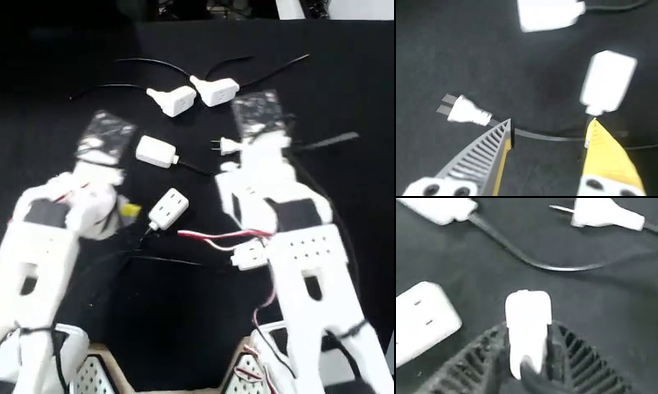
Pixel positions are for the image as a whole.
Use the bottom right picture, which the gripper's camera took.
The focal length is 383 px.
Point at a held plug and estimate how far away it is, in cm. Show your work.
Pixel: (526, 315)
Edges: (509, 335), (547, 332)
Apparent size = sqrt((547 - 509)**2 + (335 - 332)**2) = 38 px
True size ~ 1.3 cm
Distance from the camera = focal length * true size / apparent size = 383 * 1.3 / 38 = 13.1 cm
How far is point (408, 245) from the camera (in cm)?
22.6
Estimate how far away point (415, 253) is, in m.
0.225
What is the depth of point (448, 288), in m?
0.221
